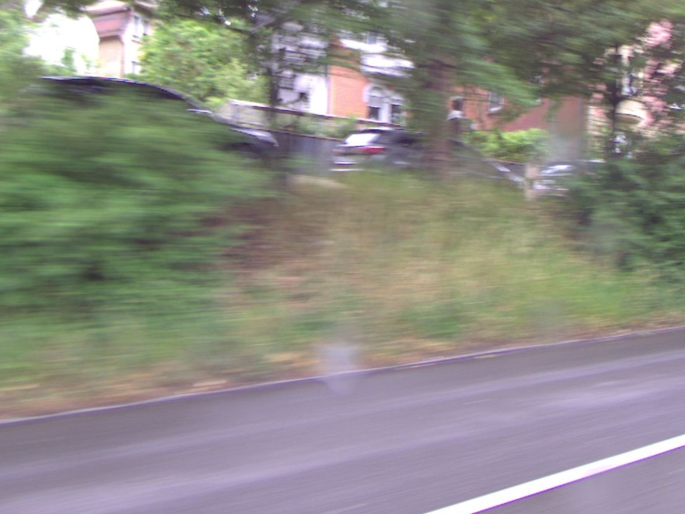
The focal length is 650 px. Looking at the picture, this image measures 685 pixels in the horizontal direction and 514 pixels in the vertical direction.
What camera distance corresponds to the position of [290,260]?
861 centimetres

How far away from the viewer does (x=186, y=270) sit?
7618 millimetres

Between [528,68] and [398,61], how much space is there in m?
6.08

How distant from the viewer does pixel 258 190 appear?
24.1 ft

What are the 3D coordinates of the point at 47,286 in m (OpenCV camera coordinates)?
(-2.91, 0.27, 6.52)

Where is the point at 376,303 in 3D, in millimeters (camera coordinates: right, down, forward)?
(418, 536, 7913)

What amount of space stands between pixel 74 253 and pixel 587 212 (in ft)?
26.3

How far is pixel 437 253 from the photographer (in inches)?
381

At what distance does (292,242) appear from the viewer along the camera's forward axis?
904 cm

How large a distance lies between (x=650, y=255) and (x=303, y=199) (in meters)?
6.09

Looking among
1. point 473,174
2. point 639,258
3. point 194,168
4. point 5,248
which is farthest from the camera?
point 473,174

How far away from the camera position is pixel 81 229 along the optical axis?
6.26 metres

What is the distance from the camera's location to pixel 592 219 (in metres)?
10.9

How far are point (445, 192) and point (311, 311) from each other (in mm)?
4693

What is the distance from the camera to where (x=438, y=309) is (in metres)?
8.22

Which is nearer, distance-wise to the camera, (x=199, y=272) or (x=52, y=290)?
(x=52, y=290)

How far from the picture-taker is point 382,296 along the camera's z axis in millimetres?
8418

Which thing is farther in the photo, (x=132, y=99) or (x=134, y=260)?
(x=134, y=260)

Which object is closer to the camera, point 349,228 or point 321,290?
point 321,290

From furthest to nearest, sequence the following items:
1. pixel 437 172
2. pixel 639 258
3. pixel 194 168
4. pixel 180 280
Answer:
1. pixel 437 172
2. pixel 639 258
3. pixel 180 280
4. pixel 194 168

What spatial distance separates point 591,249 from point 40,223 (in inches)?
343

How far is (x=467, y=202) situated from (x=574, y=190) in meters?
2.25

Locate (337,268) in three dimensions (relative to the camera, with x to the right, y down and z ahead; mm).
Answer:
(-69, 144, 8552)
